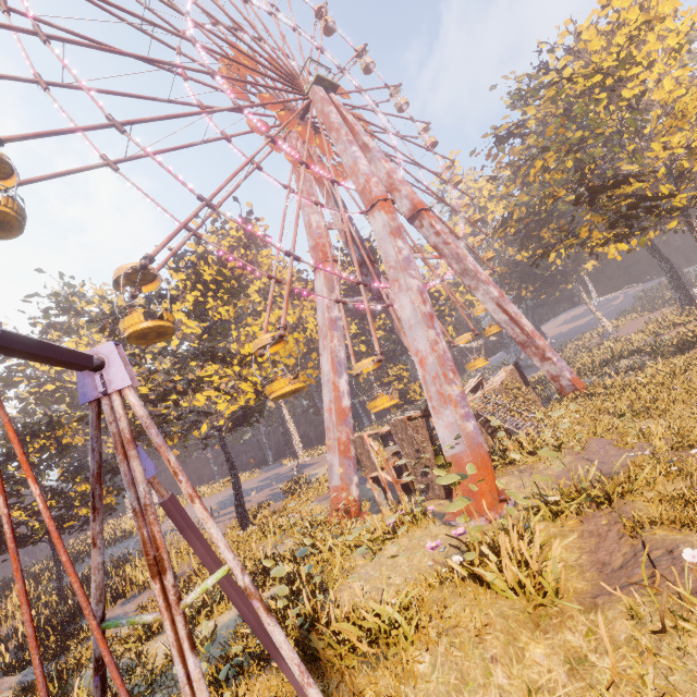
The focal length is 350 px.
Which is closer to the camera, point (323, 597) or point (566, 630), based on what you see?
point (566, 630)

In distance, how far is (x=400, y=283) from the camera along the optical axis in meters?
17.2

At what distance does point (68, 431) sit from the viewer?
24203mm

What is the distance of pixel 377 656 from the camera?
21.4 ft

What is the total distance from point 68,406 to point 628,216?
58.2 metres

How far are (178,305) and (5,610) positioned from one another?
23.4 metres

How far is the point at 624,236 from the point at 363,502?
21116 mm

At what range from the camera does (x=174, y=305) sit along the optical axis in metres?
24.0

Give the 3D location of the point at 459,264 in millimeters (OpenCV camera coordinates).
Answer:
(7275, -5555, 22938)

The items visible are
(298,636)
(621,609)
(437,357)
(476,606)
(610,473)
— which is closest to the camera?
(621,609)

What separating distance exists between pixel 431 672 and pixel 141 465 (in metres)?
6.06

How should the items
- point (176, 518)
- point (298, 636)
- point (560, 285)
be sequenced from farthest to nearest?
point (560, 285)
point (298, 636)
point (176, 518)

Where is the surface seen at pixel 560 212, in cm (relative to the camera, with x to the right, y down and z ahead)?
(2040, -1306, 3356)

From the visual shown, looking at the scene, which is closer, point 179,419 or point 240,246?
point 179,419

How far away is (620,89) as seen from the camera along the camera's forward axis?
18625 mm

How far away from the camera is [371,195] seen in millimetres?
20062

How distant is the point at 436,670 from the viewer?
569cm

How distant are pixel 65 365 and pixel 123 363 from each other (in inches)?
18.6

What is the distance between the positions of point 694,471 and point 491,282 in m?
16.4

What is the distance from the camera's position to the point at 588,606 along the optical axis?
607 cm

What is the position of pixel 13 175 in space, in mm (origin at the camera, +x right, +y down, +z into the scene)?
(-11644, -6002, 12117)

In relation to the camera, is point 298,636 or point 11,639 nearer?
point 298,636

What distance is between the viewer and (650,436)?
42.0ft
